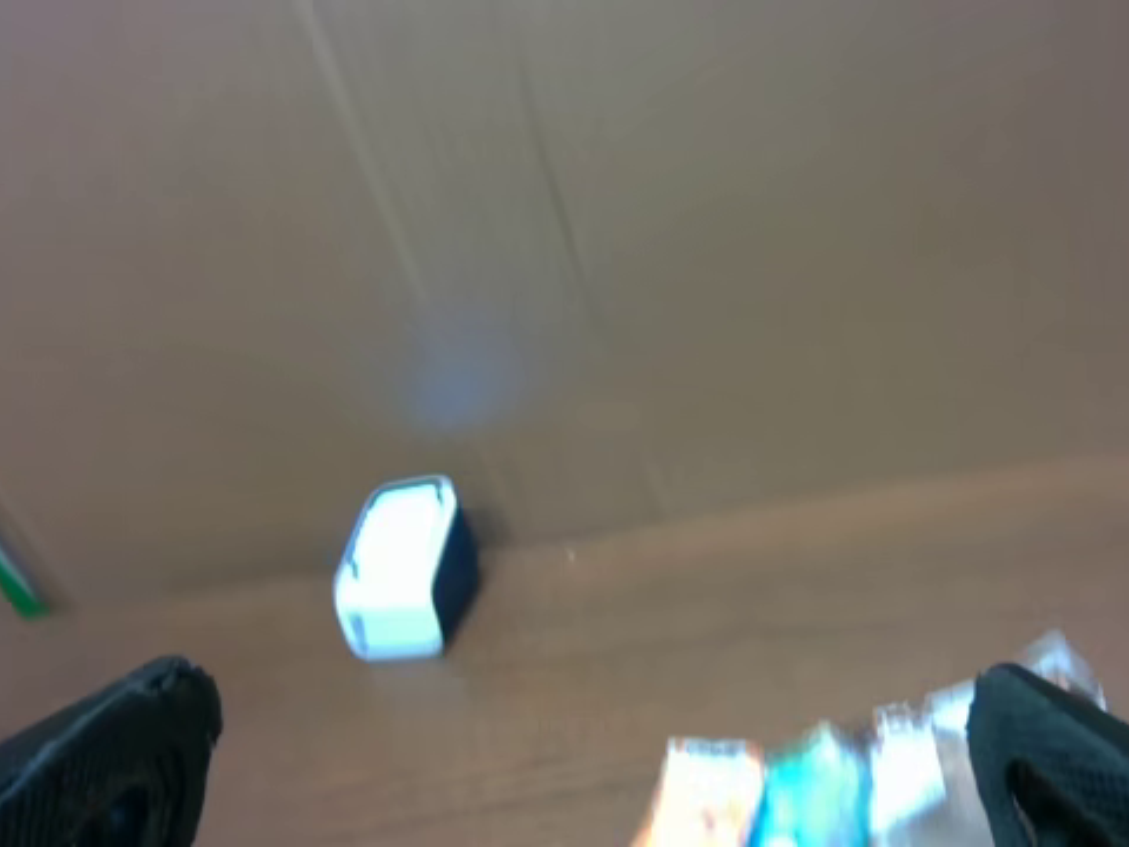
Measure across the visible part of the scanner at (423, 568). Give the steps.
Actual span ≈ 11.6 cm
Endpoints: (337, 568), (478, 568)
Span in pixels = 478 - 337 = 141 px
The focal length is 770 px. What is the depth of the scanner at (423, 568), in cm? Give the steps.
Distance = focal length * actual span / span in pixels = 770 * 11.6 / 141 = 63.3 cm
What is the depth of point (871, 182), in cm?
52.3
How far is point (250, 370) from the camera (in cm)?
71.0
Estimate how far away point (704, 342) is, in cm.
60.1
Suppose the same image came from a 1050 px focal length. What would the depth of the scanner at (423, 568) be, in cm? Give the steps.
Distance = focal length * actual span / span in pixels = 1050 * 11.6 / 141 = 86.4 cm
